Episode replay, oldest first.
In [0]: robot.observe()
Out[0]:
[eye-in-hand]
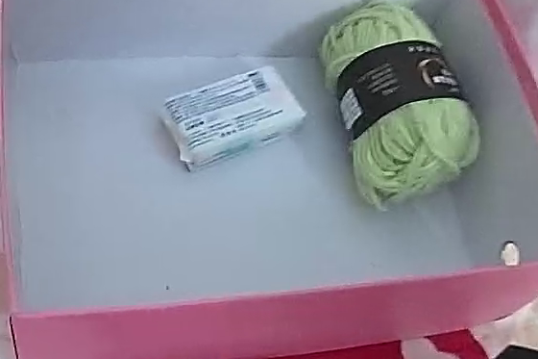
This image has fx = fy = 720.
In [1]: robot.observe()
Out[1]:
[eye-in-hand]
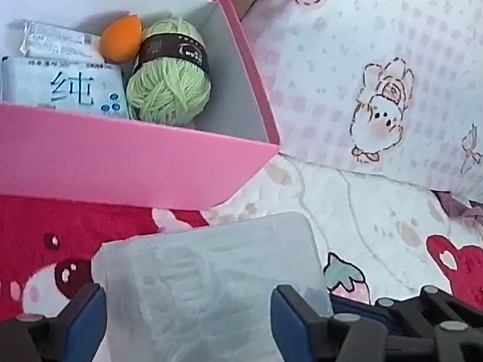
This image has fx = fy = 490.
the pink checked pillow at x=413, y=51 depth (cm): 57
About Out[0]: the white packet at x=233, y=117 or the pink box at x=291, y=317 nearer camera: pink box
